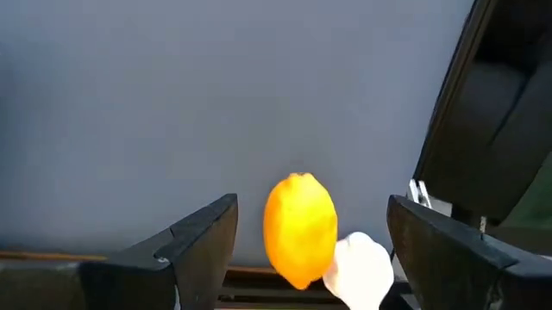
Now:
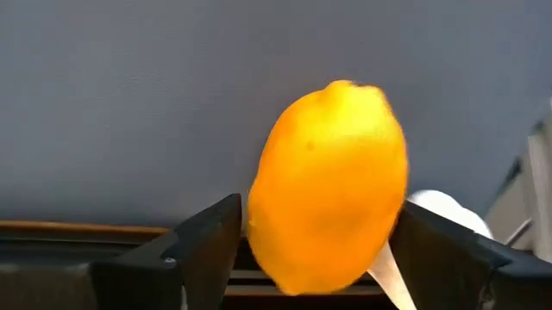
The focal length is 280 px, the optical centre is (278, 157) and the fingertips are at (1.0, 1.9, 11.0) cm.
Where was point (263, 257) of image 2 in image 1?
[281, 265]
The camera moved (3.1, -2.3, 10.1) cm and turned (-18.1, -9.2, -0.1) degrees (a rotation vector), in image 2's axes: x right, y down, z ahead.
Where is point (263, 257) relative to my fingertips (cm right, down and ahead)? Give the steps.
In image 1: (281, 265)
Lens distortion: small
With the camera's turn undone = (281, 265) rotated by (18.1, 9.2, 0.1) degrees = (325, 172)
Disparity in y = 172 − 257 = -85 px
Pixels from centre = 172 − 157 = 15 px
Depth = (focal length × move down − pixels from centre × move ahead) ÷ disparity = (280 × (-2.3) − 15 × 10.1) ÷ (-85) = (-644 − 151.5) ÷ (-85) = -795.5 ÷ (-85) = 9.4 cm
Right of the camera = (x − centre x) × depth ÷ focal length = (263 − 278) × 9.4 ÷ 280 = -0.5 cm
Down from the camera = (y − centre y) × depth ÷ focal length = (257 − 157) × 9.4 ÷ 280 = 3.4 cm
Offset = (right, down, depth) − fingertips = (-0.5, 3.4, 9.4) − (1.0, 1.9, 11.0) = (-1.5, 1.5, -1.6) cm
Between the fingers? yes
